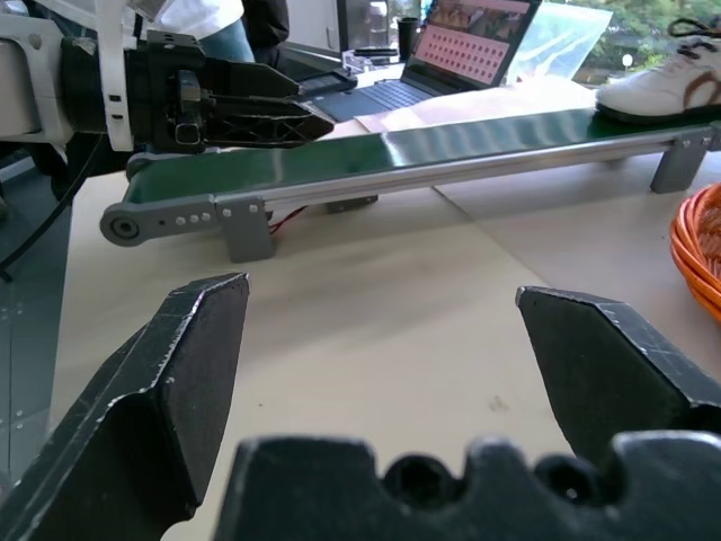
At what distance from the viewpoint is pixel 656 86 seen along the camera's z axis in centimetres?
42.1

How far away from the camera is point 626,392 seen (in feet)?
0.22

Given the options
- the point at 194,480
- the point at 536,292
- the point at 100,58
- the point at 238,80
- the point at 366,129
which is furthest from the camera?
the point at 366,129

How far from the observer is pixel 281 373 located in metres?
0.30

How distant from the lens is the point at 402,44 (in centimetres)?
131.6

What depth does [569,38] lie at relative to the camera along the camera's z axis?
36.29 inches

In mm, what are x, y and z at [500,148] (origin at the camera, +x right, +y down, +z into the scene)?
(126, -107, 390)

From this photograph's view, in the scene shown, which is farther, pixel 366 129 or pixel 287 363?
pixel 366 129

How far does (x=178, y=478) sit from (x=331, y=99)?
953mm

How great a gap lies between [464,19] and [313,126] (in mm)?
733

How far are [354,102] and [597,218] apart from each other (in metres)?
0.61

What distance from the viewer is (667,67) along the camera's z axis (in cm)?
42.3

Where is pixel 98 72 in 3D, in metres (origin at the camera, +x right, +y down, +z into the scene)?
(-0.138, -0.106, 0.236)

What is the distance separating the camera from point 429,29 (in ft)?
3.14

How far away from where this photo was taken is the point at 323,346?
1.040 feet

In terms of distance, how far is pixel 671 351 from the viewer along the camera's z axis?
2.60 inches

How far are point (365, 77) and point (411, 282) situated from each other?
84.1 centimetres

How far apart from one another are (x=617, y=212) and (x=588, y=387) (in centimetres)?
43.3

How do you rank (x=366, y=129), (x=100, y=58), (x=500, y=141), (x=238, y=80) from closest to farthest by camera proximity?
(x=100, y=58) < (x=238, y=80) < (x=500, y=141) < (x=366, y=129)

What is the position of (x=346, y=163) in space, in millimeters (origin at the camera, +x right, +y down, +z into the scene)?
(-8, -89, 374)

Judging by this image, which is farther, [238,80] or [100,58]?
[238,80]
